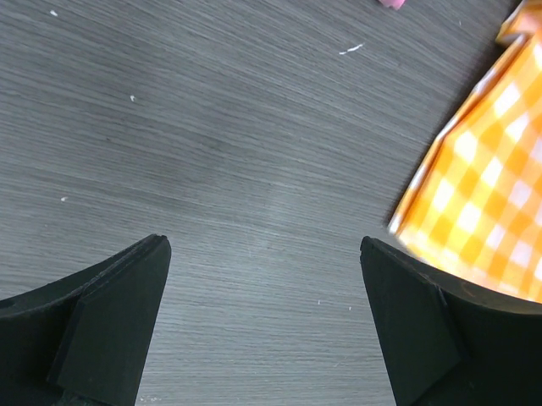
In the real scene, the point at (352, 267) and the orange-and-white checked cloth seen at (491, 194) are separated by 16.9cm, point to point.
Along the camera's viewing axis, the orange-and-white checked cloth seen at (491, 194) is 33.0cm out.
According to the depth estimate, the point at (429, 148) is 29.2cm from the camera.
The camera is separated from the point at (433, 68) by 27.7cm.
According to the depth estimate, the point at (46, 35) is 17.7cm from the camera.
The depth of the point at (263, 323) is 26.3cm.
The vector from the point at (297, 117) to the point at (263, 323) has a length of 16.1cm.
